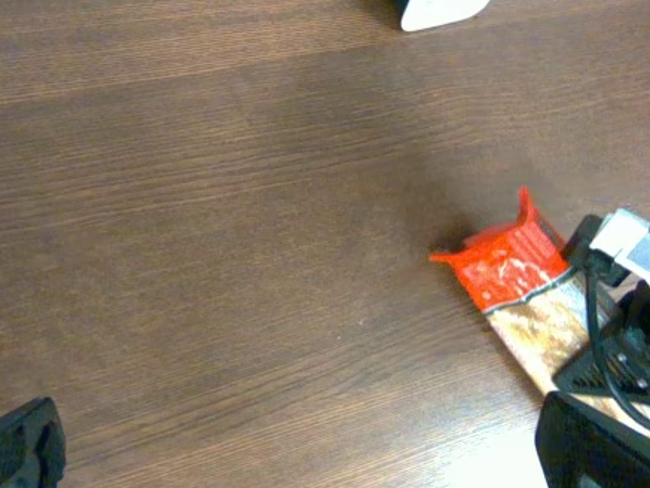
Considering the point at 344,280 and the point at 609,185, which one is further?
the point at 609,185

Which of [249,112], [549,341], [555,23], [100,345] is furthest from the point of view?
[555,23]

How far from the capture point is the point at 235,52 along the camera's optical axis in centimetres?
40.0

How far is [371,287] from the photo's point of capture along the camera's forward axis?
394 mm

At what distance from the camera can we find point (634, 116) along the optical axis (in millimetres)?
485

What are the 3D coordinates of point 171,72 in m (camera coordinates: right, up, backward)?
(-0.124, 0.138, -0.384)

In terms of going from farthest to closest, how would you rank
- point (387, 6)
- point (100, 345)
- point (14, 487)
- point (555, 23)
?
1. point (555, 23)
2. point (387, 6)
3. point (100, 345)
4. point (14, 487)

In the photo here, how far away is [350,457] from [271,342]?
0.349ft

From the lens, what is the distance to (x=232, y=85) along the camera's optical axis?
0.394 m

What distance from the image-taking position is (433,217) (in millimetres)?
417

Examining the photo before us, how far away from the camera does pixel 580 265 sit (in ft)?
1.109

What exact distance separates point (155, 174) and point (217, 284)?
0.098m

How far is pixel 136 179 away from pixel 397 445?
0.950 ft

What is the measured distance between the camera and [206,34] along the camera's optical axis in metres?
0.396

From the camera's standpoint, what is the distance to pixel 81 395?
0.331m

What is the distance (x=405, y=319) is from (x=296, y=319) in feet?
0.295

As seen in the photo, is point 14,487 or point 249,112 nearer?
point 14,487

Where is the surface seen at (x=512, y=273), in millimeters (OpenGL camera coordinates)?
(136, -21, -358)

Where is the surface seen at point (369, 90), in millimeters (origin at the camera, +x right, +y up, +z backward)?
(38, 133, -423)

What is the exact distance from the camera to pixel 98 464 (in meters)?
0.326

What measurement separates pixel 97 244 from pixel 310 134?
0.188m

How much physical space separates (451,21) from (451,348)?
294 mm

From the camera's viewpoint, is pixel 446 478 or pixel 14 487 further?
pixel 446 478
